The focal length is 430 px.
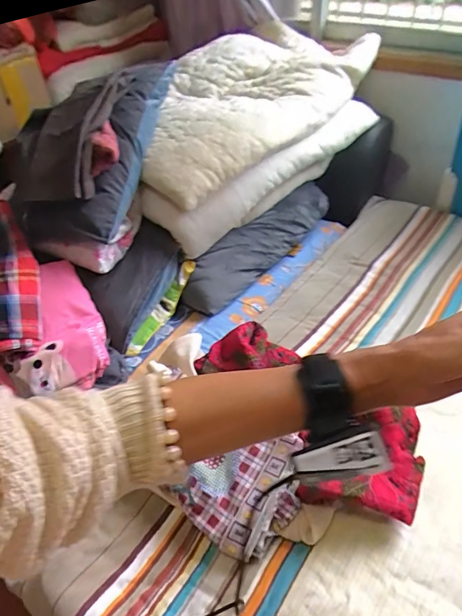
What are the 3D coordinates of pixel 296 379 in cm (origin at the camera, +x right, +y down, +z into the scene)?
(5.0, 5.4, 32.6)

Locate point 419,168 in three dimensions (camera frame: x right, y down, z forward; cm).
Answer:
(65.2, -48.1, 148.1)

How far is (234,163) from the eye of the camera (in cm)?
114.3

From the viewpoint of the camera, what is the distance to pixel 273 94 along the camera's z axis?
1218 mm

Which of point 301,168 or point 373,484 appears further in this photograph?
point 301,168

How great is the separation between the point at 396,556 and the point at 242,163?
0.970m

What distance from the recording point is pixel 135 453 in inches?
11.77

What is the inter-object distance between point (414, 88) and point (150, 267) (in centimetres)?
101.9

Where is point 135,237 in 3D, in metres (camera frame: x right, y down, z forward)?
(-0.263, -0.193, 1.183)

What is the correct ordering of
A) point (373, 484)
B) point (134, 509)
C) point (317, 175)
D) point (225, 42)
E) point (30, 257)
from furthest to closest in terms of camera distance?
point (317, 175) → point (225, 42) → point (30, 257) → point (134, 509) → point (373, 484)

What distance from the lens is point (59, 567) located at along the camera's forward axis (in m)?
0.838

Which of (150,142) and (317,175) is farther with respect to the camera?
(317,175)

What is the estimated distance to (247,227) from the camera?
1319 mm

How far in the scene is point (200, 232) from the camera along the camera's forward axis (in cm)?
124.5

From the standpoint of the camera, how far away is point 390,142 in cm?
146.9

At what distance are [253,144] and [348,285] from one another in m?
0.494

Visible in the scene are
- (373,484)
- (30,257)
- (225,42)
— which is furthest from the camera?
(225,42)

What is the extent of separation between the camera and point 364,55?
1.365 metres

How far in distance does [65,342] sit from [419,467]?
857 millimetres

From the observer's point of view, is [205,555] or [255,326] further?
[255,326]

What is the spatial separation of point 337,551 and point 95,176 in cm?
99.9

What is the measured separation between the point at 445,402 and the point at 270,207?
2.418ft

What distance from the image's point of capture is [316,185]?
1408 millimetres
